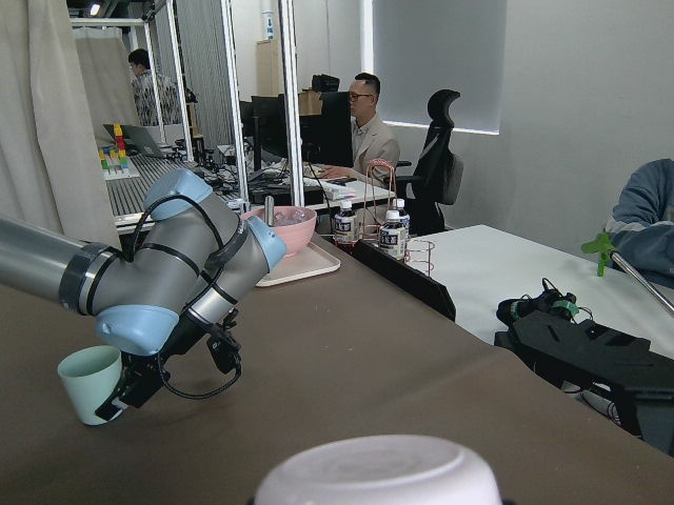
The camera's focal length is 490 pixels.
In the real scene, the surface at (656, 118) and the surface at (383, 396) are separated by 7.7 feet, point to point.
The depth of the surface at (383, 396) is 2.2 feet.
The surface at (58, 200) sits 5.2 feet from the camera.
